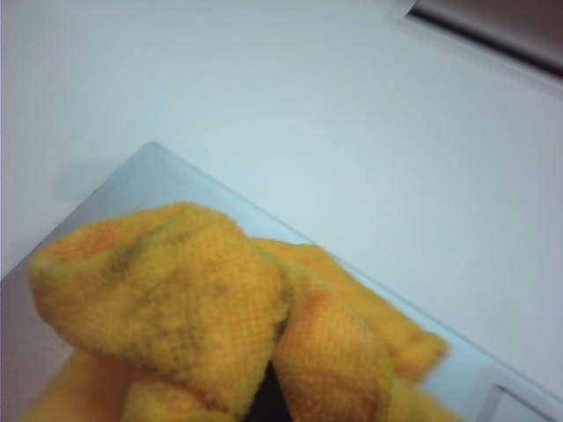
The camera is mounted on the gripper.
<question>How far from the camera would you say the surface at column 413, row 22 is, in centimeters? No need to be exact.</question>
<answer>Roughly 35 centimeters.</answer>
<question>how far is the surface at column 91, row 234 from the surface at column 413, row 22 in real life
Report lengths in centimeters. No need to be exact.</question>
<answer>Roughly 33 centimeters.</answer>
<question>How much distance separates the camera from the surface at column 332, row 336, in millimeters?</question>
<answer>Roughly 103 millimeters.</answer>
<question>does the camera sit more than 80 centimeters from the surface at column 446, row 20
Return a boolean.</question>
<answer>False</answer>
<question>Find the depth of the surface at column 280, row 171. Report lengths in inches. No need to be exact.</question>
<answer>Roughly 11 inches.</answer>
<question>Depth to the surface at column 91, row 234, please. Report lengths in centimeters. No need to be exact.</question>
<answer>Roughly 13 centimeters.</answer>
